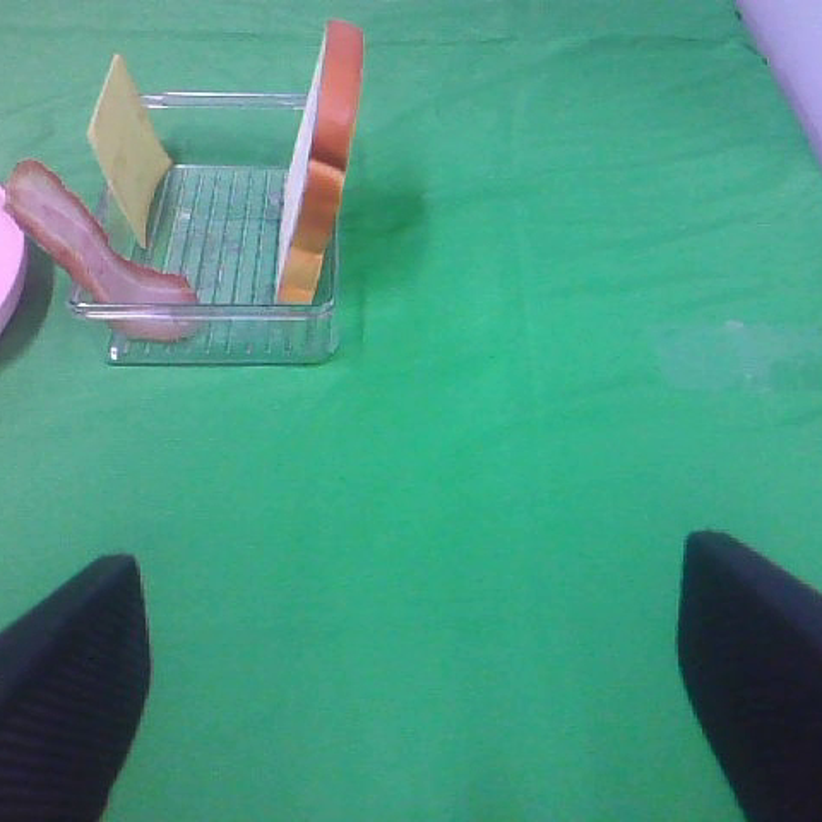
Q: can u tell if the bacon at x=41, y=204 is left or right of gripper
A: left
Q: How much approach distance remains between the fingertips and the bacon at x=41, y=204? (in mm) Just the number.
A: 322
